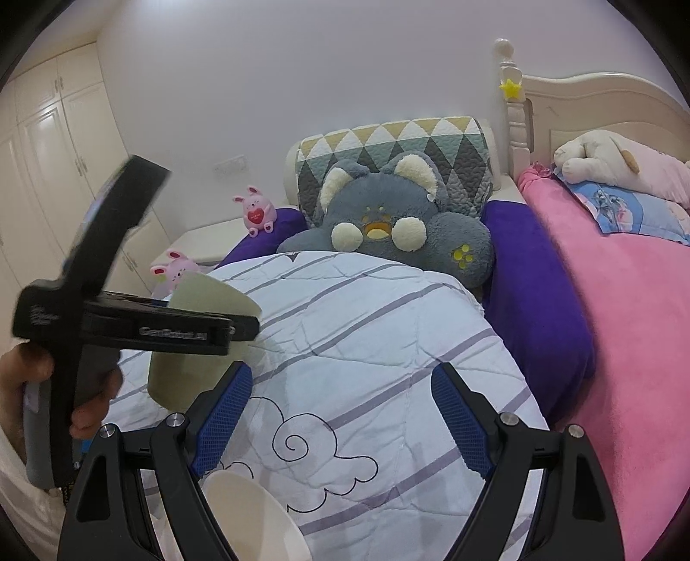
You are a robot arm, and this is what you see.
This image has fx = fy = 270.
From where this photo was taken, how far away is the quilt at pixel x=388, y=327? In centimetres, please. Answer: About 20.9 centimetres
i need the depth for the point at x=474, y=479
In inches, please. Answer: About 4.2 inches
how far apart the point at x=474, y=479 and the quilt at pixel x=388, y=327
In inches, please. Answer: About 5.2 inches
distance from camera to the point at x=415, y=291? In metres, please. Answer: About 0.233 metres
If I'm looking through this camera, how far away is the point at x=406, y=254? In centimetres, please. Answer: About 68.3 centimetres
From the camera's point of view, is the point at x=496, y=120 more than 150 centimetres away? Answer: No
